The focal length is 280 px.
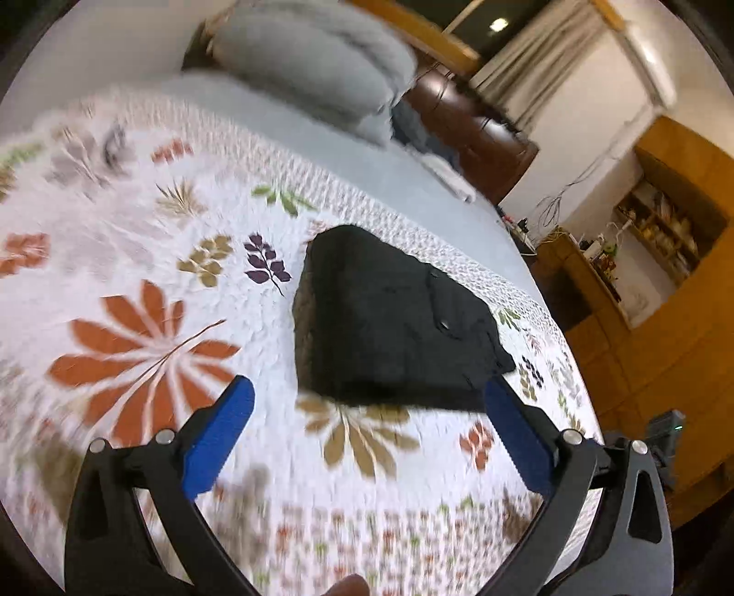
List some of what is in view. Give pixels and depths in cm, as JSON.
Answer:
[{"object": "quilt", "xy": [137, 229], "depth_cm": 25.7}]

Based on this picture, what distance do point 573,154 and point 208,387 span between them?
105.17 inches

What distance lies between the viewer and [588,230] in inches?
82.06

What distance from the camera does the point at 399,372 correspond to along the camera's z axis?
0.989 feet

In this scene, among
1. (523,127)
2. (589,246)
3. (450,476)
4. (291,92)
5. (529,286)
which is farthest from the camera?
(589,246)

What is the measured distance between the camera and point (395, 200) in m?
0.790

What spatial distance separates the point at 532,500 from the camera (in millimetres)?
340

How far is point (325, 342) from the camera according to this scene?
31.2cm

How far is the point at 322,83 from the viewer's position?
736 millimetres

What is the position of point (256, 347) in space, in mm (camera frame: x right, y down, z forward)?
(-120, 47, 283)

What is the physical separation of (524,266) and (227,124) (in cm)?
138.9

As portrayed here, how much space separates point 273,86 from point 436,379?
1054 mm

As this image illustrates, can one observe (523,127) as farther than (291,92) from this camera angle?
Yes

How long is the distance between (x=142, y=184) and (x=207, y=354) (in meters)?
0.294

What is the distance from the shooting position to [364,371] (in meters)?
0.288

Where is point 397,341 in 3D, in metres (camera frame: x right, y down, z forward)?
(0.033, 0.044, 0.327)

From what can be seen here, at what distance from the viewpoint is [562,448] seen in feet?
0.211

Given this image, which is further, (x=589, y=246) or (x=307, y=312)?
(x=589, y=246)
